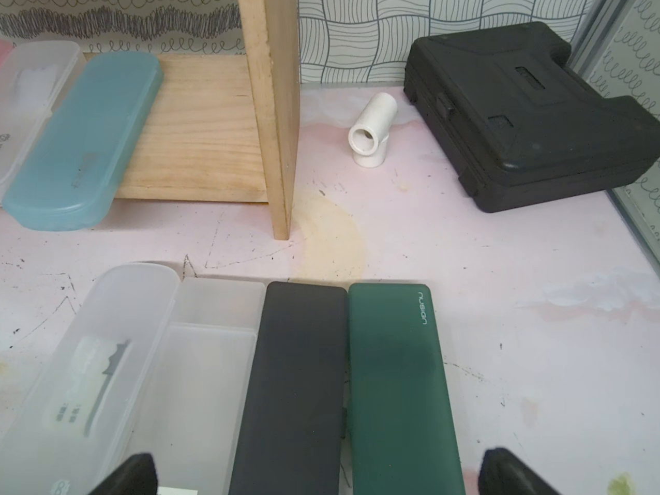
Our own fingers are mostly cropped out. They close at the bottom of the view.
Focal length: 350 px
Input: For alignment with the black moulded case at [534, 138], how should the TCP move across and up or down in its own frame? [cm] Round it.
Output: Right 21 cm, up 5 cm
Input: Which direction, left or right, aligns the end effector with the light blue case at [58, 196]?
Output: Left
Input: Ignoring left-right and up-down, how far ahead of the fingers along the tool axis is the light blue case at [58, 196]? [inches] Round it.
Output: 8 in
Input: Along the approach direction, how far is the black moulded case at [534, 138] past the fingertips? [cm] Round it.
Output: 29 cm
